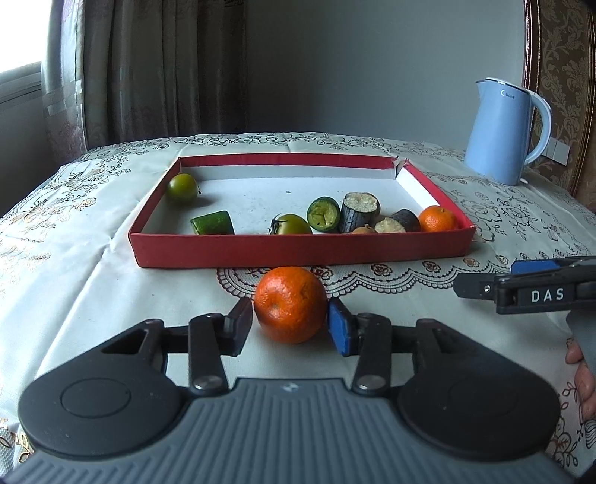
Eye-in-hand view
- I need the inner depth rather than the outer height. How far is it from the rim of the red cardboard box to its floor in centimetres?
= 3
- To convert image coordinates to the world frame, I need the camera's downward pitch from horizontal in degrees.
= 35
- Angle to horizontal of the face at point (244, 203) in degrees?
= 1
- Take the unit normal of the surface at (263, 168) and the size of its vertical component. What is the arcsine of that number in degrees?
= 21
